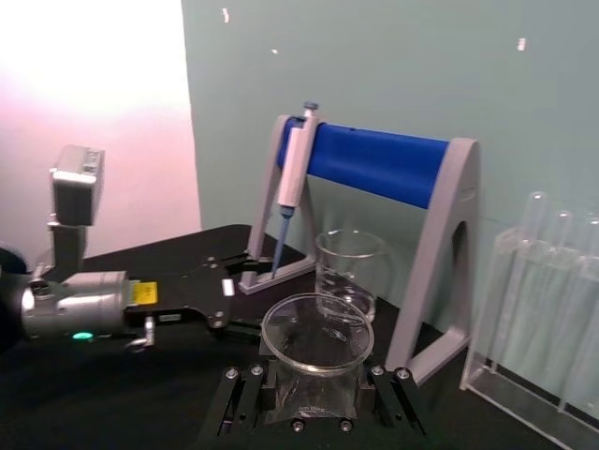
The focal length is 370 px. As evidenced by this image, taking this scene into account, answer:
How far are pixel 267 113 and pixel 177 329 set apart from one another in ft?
1.43

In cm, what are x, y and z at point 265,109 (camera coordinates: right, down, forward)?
(-6.3, -22.8, 72.5)

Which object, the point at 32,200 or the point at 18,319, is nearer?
the point at 18,319

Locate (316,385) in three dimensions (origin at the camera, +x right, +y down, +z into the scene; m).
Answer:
(0.008, 0.064, 0.147)

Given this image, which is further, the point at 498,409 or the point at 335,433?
the point at 498,409

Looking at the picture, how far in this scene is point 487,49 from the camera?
385 millimetres

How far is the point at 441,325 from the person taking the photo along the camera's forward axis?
507 millimetres

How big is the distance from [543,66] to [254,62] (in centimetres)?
51.6

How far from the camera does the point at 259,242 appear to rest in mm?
563

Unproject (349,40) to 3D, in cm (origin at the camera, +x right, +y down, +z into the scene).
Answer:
(7.5, -26.5, 52.6)

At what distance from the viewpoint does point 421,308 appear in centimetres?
36.3

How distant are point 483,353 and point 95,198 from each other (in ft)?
1.38

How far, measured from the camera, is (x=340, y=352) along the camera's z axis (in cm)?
17.3

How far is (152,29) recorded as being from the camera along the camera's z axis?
0.87 meters

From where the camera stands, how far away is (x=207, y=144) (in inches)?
37.74

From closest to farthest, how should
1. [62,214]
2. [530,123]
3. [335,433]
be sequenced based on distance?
[335,433] < [62,214] < [530,123]

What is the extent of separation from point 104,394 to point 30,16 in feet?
2.53

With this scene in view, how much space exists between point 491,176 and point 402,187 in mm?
112

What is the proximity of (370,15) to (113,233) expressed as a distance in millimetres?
823

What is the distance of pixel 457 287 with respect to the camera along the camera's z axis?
0.44m

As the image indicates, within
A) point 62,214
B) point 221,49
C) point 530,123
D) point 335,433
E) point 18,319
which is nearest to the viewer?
point 335,433

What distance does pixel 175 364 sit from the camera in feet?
1.43

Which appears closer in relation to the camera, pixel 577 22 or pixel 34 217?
pixel 577 22
